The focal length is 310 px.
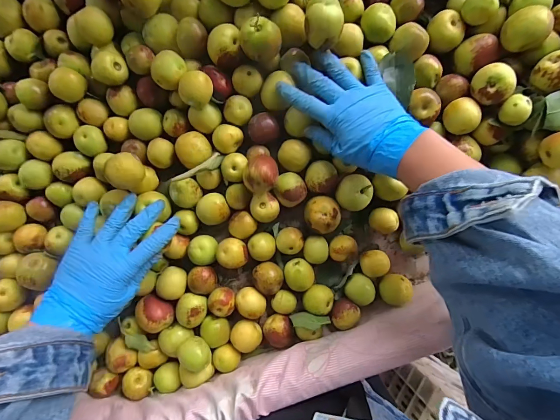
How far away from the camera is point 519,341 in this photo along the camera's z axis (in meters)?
0.218

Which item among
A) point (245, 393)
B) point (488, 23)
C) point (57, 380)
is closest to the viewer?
point (57, 380)

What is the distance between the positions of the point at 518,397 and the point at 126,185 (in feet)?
1.281

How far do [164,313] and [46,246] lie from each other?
16.0cm

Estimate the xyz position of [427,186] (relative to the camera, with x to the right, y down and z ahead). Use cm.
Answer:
(12.4, -2.0, 26.5)

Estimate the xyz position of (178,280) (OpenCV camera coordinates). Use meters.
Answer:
(-0.124, 0.086, 0.378)

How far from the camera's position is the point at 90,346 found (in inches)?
11.30

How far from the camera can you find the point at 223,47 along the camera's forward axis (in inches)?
13.41

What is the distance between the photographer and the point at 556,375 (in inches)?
7.09

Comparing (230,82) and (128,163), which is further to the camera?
(230,82)

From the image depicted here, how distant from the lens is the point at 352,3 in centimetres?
35.8

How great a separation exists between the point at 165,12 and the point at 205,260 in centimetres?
28.9

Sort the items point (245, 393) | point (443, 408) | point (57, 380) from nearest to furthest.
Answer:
1. point (443, 408)
2. point (57, 380)
3. point (245, 393)

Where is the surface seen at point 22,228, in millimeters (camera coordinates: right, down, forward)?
(-305, 22, 363)

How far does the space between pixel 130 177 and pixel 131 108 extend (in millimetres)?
91

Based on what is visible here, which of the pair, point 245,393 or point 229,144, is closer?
point 245,393

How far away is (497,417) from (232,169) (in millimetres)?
330

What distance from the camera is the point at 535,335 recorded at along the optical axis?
213mm

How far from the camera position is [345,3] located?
358 mm

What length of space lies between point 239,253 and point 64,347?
0.599 ft

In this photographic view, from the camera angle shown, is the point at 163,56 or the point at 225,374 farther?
the point at 225,374

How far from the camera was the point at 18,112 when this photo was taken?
13.75 inches

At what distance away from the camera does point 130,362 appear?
377mm
